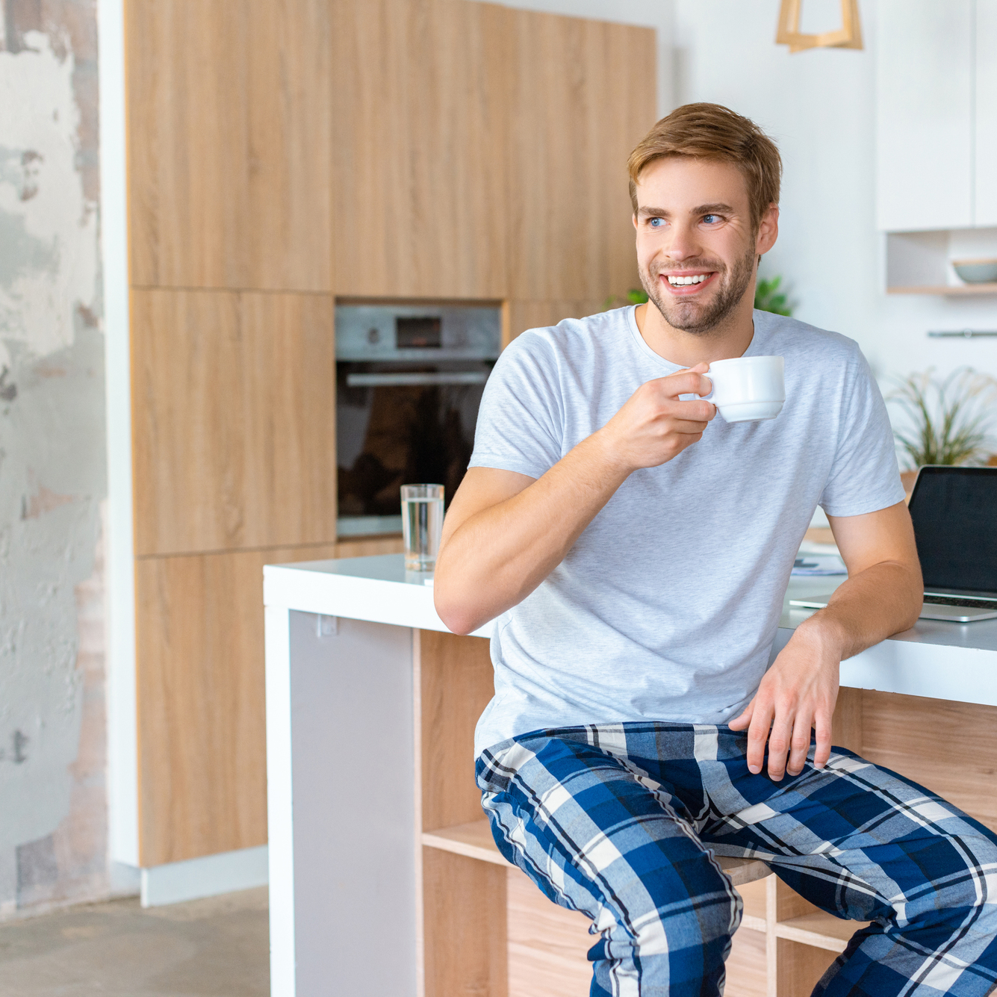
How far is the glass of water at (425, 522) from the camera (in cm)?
229.5
